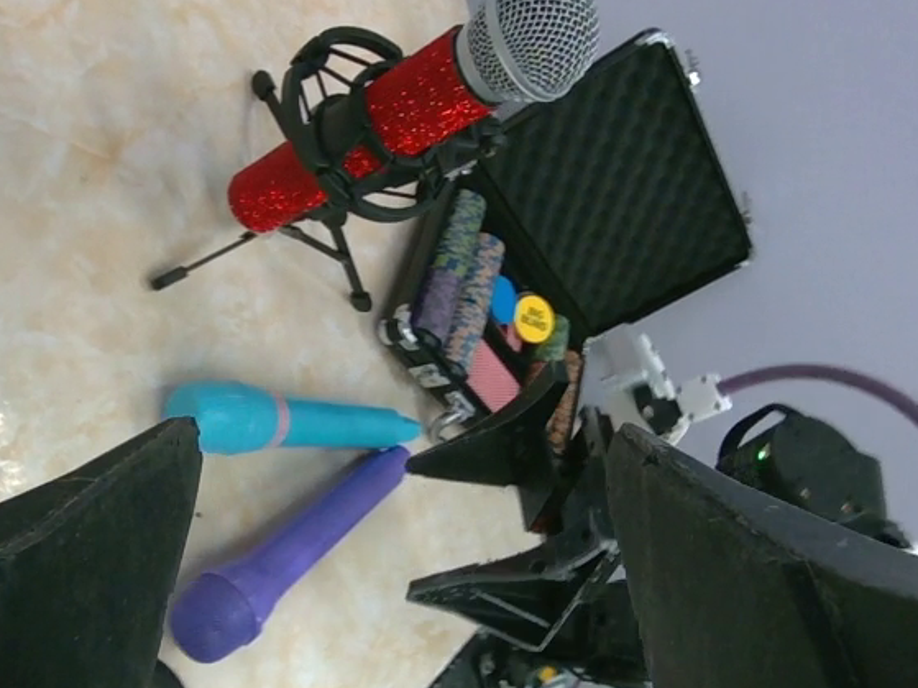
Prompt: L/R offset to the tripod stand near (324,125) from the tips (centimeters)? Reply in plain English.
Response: The horizontal offset in the image from the tool tip to the tripod stand near (324,125) is 3.5 centimeters to the left.

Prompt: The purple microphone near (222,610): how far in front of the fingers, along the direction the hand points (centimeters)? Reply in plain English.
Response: The axial distance from the jaws to the purple microphone near (222,610) is 6.0 centimeters.

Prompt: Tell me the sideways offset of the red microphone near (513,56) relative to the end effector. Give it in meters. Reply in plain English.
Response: To line the gripper up with the red microphone near (513,56), it needs to move 0.045 meters to the right.

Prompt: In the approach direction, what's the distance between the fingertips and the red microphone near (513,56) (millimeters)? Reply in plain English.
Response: The forward offset of the red microphone near (513,56) from the gripper's fingertips along the gripper's pointing direction is 179 millimeters.

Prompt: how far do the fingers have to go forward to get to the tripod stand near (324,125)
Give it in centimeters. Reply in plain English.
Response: Looking down the gripper's axis, the fingertips are behind the tripod stand near (324,125) by 22.2 centimeters.

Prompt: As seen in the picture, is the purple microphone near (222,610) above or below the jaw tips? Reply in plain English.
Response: In the picture, the purple microphone near (222,610) is below the jaw tips.

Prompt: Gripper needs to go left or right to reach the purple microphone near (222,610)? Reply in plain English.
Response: Relative to the gripper, the purple microphone near (222,610) is on the left.

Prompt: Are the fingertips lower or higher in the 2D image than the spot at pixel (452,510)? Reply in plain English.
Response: In the 2D image, the fingertips appear higher than the spot at pixel (452,510).

